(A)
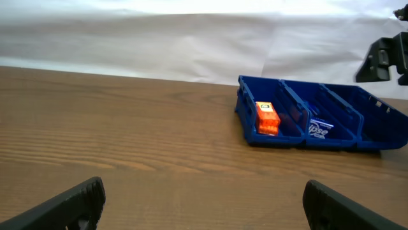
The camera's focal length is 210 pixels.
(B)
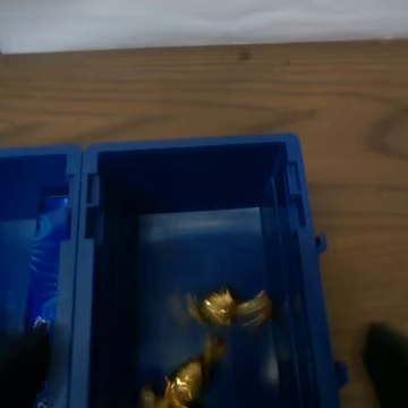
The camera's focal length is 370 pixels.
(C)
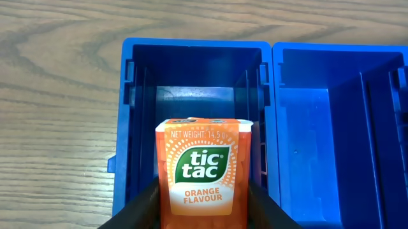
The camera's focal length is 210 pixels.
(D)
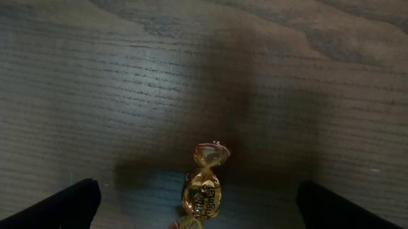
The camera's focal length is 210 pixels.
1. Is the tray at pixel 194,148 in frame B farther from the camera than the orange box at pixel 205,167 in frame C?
Yep.
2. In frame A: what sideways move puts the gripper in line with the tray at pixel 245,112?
7.3 centimetres to the right.
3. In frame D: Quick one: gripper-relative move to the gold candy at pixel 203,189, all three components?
0.0 centimetres to the left / 0.6 centimetres down / 0.1 centimetres back.
